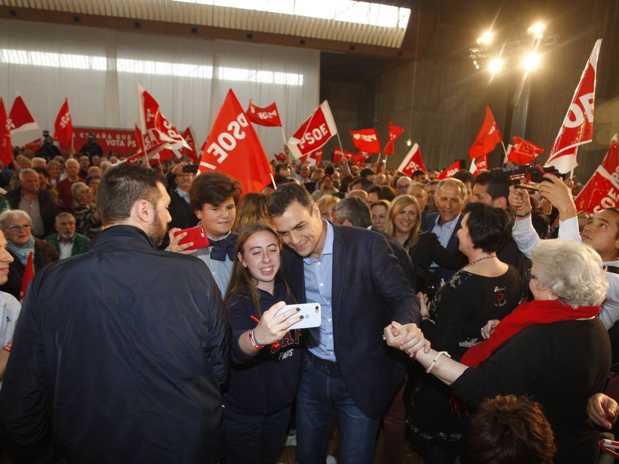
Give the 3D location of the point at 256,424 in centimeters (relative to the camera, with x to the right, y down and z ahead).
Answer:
(-28, 103, 223)

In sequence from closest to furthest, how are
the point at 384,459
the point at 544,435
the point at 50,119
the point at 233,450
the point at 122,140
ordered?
1. the point at 544,435
2. the point at 233,450
3. the point at 384,459
4. the point at 122,140
5. the point at 50,119

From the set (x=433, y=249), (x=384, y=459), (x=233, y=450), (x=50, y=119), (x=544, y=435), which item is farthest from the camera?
(x=50, y=119)

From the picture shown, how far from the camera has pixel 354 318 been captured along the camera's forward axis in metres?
2.21

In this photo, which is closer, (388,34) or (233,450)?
(233,450)

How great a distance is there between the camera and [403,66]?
23217mm

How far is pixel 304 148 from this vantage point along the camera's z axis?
8.49 meters

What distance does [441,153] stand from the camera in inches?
900

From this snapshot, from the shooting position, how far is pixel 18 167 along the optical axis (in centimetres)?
918

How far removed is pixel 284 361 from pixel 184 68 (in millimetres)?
22414

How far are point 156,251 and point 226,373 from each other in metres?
0.59

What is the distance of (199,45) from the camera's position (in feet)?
70.7

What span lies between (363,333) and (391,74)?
971 inches

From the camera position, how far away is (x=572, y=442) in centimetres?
180

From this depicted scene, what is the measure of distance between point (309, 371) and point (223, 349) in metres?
0.87

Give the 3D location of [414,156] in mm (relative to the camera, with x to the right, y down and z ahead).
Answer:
(2403, -1715, 9426)

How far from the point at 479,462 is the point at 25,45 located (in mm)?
24911

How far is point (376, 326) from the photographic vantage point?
2.27 metres

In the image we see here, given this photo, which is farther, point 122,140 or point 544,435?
point 122,140

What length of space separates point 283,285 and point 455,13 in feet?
74.8

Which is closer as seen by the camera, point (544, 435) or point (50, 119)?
point (544, 435)

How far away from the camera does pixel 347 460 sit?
2306mm

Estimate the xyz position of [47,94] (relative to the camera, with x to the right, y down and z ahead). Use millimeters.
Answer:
(-12586, -6629, 20263)
